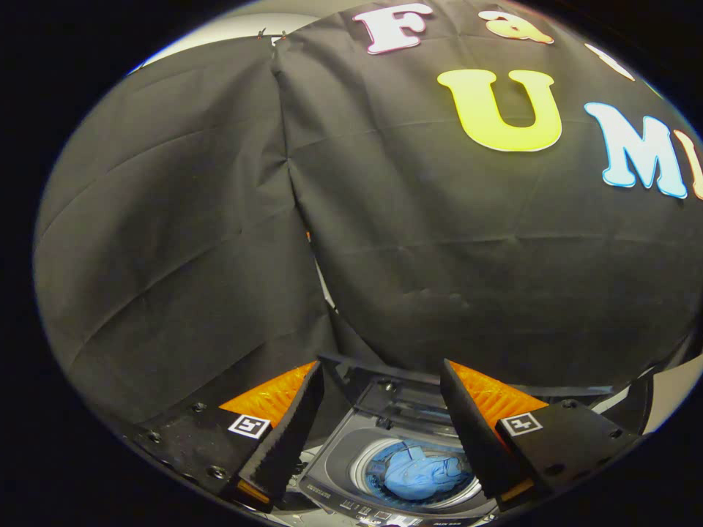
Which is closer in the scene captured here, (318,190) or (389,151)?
(389,151)

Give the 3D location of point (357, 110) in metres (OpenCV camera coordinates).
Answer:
(-0.003, -0.482, 0.529)

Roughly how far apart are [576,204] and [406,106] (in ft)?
1.78

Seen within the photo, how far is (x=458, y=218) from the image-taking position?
59.0 centimetres

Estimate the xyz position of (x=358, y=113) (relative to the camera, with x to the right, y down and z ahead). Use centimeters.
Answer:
(0.0, -47.1, 53.2)

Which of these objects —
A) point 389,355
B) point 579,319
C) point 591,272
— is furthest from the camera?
point 389,355

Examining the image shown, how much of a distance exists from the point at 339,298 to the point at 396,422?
53.8 centimetres

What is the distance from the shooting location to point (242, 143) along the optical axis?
21.81 inches

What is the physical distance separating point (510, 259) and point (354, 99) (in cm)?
68.3

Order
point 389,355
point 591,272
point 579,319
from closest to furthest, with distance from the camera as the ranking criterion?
point 591,272 → point 579,319 → point 389,355

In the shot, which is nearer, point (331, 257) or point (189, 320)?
point (189, 320)

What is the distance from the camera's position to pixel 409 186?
0.60 m

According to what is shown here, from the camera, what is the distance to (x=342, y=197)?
2.156 feet

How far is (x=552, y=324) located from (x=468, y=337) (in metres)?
0.32

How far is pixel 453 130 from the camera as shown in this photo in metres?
0.48

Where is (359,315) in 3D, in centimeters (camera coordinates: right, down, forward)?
(2.5, 21.2, 84.5)

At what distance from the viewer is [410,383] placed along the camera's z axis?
0.745 ft

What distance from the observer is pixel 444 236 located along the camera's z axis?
62.9 cm

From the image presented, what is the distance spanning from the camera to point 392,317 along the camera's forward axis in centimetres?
80.4

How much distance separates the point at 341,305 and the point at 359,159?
553 millimetres

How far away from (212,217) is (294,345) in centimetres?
51.0

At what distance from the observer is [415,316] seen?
2.541ft

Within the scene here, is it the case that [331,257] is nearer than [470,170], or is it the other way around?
[470,170]
